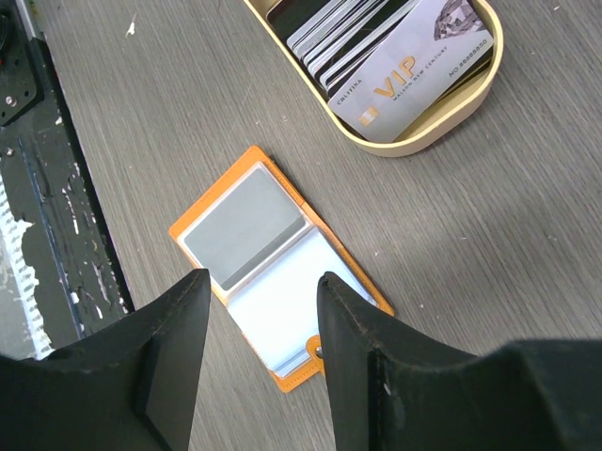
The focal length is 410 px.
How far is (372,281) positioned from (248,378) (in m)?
0.12

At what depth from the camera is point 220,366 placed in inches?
12.60

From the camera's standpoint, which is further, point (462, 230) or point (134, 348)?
point (462, 230)

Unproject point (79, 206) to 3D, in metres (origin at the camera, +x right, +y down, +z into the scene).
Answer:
(-0.215, -0.019, 0.378)

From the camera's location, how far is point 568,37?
25.2 cm

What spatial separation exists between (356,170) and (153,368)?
236 mm

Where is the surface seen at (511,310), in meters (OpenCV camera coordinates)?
(0.127, 0.052, 0.256)

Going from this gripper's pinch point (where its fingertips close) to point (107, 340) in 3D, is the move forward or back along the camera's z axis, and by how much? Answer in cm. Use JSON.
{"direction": "back", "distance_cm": 6.9}

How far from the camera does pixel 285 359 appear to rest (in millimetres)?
292

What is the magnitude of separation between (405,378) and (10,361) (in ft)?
0.15

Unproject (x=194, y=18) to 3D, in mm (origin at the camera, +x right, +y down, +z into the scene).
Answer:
(-92, -178, 342)

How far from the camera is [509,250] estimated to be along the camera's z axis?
10.14 inches

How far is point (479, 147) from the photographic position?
26.5 centimetres

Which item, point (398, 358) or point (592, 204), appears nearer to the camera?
point (398, 358)

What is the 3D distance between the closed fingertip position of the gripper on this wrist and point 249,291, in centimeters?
15.9

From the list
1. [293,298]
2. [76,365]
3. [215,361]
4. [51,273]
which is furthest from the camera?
[51,273]

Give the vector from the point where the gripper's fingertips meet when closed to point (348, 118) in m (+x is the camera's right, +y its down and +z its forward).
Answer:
(0.044, -0.086, 0.107)

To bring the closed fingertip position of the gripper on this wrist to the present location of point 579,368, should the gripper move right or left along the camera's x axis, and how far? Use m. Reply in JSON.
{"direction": "right", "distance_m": 0.038}

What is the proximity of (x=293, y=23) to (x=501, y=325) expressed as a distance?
0.24m

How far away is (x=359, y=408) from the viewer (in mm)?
81

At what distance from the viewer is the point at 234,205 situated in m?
0.30

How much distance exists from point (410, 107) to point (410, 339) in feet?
0.64

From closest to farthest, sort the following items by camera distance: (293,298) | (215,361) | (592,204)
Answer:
(592,204) < (293,298) < (215,361)

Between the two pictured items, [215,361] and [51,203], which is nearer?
[215,361]

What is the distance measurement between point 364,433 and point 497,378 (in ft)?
0.14

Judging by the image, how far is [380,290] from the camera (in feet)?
0.92

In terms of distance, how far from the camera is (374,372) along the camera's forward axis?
0.227 feet
